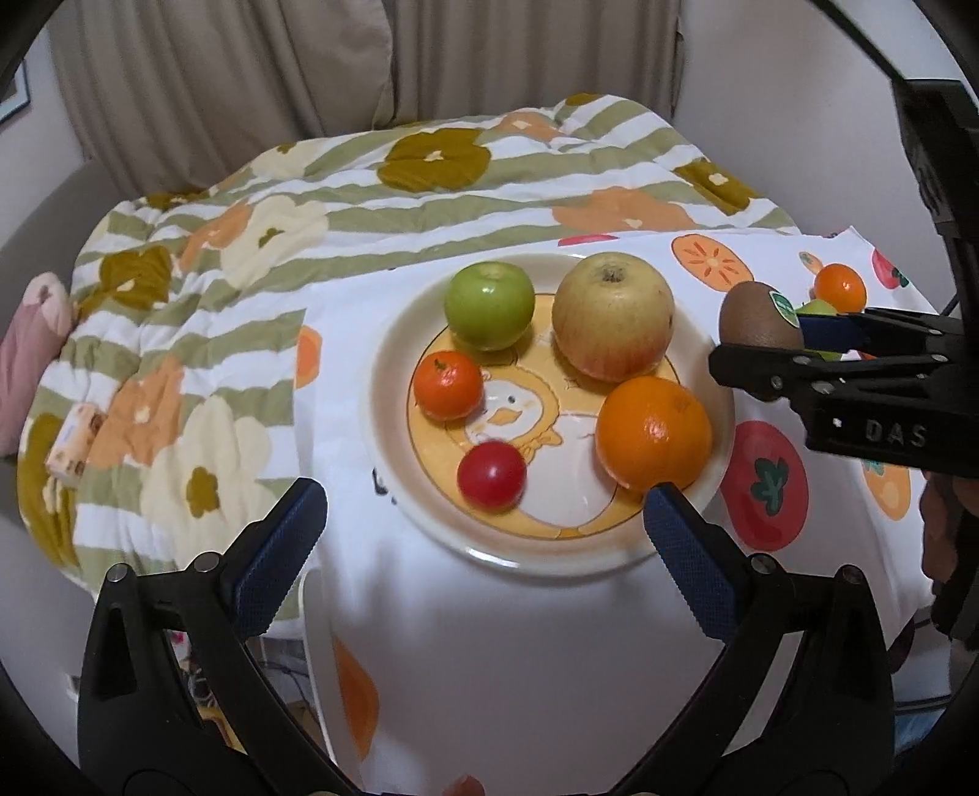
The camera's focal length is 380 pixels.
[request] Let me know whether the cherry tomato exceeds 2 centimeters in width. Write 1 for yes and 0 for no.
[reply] 1
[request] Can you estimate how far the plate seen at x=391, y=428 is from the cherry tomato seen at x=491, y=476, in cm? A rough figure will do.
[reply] approximately 6 centimeters
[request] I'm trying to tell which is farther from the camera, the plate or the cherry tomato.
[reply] the plate
